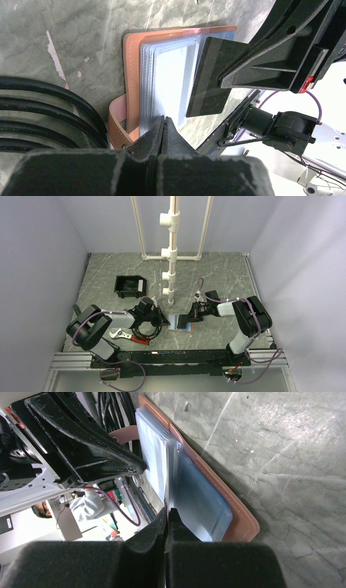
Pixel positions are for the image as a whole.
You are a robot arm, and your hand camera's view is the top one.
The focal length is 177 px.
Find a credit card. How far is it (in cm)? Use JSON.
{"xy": [206, 81], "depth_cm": 18.1}
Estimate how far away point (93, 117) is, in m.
0.110
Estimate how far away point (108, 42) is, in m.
0.102
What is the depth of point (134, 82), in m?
0.124
